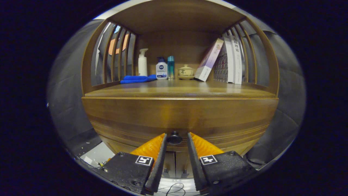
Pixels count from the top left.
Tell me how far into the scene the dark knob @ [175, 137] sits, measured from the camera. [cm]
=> approx. 12.4 centimeters
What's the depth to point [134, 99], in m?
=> approx. 0.122 meters
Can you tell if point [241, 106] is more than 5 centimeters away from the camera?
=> yes
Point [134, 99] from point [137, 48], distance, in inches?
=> approx. 18.8 inches
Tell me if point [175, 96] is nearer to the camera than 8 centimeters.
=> no
